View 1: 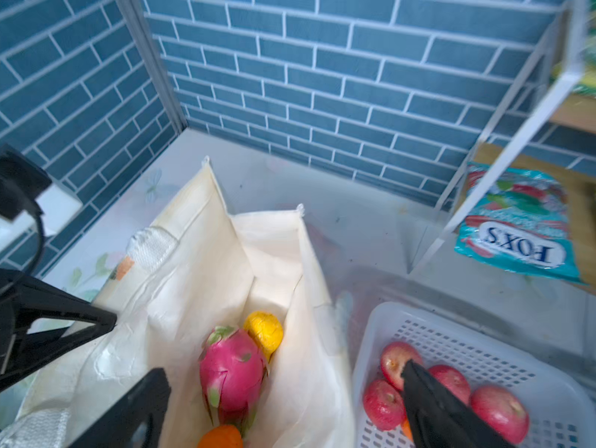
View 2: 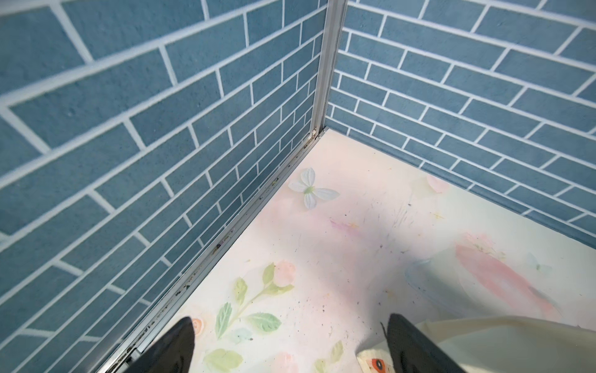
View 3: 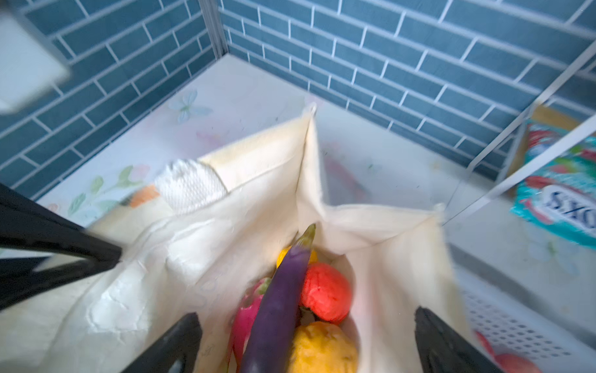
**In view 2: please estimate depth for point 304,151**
55.9 cm

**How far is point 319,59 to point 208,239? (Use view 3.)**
51.5 cm

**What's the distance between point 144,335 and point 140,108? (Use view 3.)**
58.8 cm

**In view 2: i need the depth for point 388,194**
48.6 cm

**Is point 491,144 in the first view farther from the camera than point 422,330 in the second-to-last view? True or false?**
True

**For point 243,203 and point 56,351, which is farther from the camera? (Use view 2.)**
Point 243,203

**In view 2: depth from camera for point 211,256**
41.0 cm

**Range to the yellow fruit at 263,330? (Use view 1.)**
36.1 cm

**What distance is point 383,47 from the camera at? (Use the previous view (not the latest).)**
45.0 cm

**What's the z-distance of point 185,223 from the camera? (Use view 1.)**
25.1 cm

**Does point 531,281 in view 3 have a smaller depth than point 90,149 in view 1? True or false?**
True

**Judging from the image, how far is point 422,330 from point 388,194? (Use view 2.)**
27.8 cm

